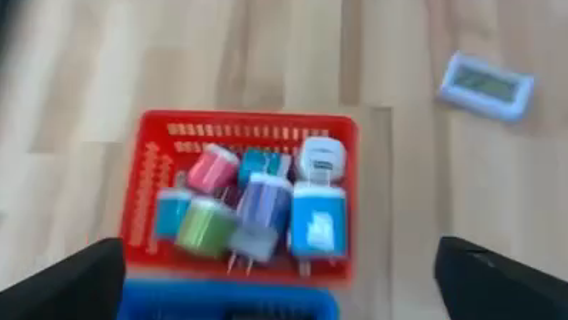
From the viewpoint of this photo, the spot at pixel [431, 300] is 32 cm away.
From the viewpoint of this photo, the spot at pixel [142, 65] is 40 cm away.
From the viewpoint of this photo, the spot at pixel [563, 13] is 41 cm away.
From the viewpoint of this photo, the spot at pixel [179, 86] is 39 cm away.
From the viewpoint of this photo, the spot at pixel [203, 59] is 40 cm away.
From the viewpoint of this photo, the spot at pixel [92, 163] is 37 cm away.
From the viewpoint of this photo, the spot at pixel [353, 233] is 34 cm away.
